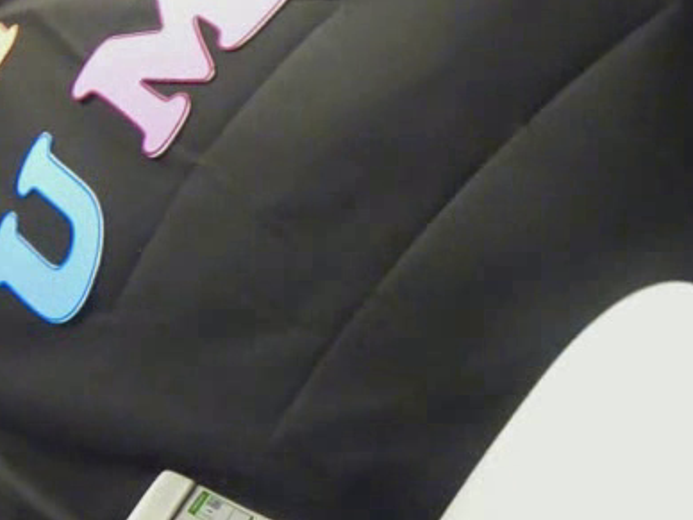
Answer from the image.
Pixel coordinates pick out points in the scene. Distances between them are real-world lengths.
point <331, 397> to point <458, 274> dist	0.29 m
point <242, 40> depth (from camera)	0.83 m
depth of point <233, 234>	0.87 m
point <458, 274> distance to camera	0.78 m
distance camera to point <517, 125>	0.73 m
